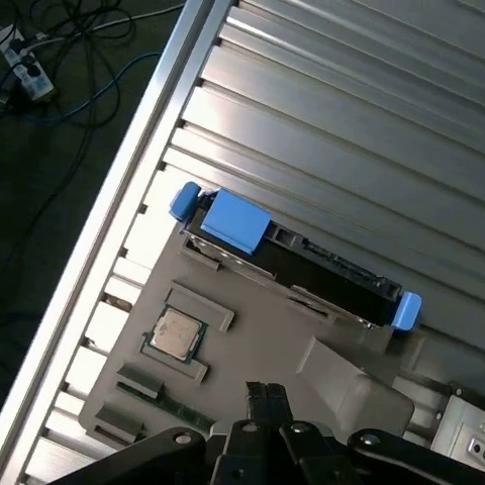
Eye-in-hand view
- the processor chip range from camera: 31.2 centimeters
- the processor chip width: 3.5 centimeters
